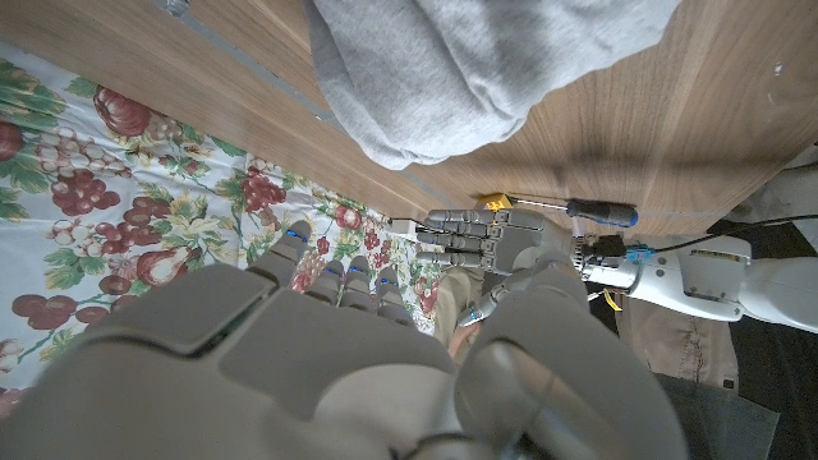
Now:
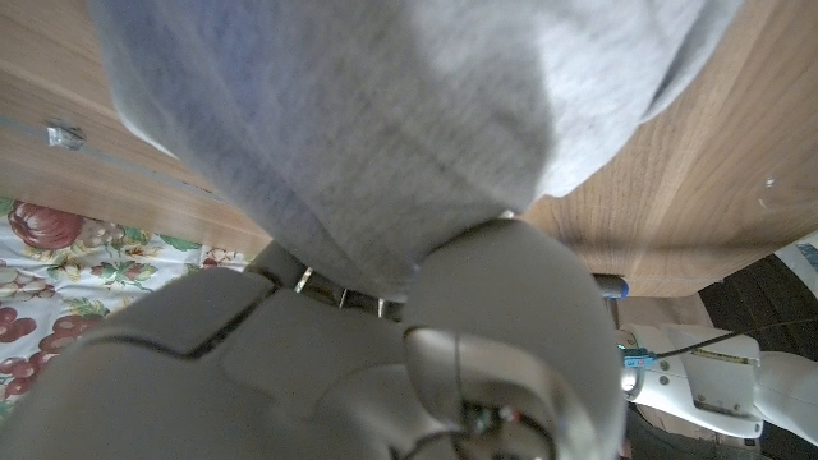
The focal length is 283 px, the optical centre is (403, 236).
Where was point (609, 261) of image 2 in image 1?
[623, 184]
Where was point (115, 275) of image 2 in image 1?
[177, 168]
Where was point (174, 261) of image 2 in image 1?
[223, 164]
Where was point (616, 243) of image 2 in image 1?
[633, 155]
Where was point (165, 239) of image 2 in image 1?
[216, 142]
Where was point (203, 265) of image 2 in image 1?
[248, 171]
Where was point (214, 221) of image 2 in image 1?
[267, 118]
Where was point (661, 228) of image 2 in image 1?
[676, 133]
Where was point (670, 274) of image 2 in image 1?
[680, 203]
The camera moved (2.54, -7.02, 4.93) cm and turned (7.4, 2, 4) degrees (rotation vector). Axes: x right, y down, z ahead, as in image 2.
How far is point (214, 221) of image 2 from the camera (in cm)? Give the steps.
Match in image 1: (267, 118)
Lens distortion: small, but non-square pixels can throw off triangulation
Depth ~ 35.7 cm
